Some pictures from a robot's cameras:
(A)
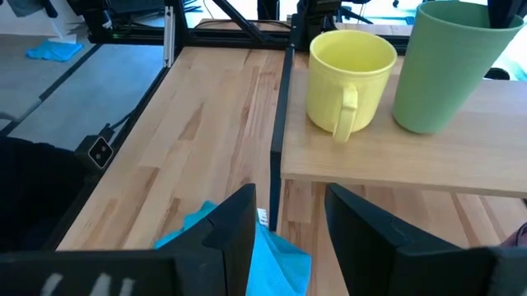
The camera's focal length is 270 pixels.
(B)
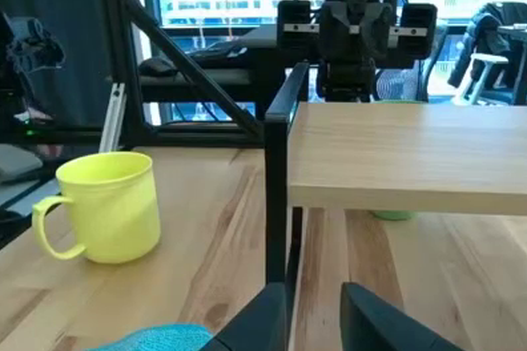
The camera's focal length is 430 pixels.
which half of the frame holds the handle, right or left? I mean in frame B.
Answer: left
